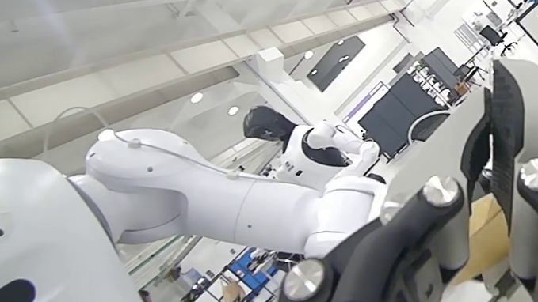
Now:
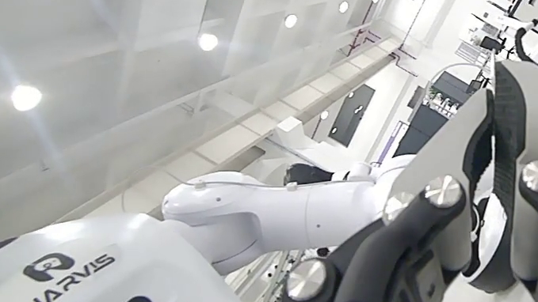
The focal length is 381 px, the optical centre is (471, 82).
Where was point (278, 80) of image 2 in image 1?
[270, 9]
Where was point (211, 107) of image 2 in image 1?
[198, 15]
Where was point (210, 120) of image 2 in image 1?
[192, 28]
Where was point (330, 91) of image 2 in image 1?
[320, 33]
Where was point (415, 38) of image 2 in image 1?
[419, 5]
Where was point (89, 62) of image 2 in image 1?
out of view
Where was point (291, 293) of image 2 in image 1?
on the gripper
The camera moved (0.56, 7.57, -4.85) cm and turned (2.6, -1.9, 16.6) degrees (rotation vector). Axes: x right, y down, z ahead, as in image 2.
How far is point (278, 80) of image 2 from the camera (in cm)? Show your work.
In image 1: (270, 9)
Lens distortion: too large to triangulate
Estimated depth: about 553.2 cm
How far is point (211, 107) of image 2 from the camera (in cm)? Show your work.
In image 1: (198, 15)
Lens distortion: too large to triangulate
Estimated depth: about 460.2 cm
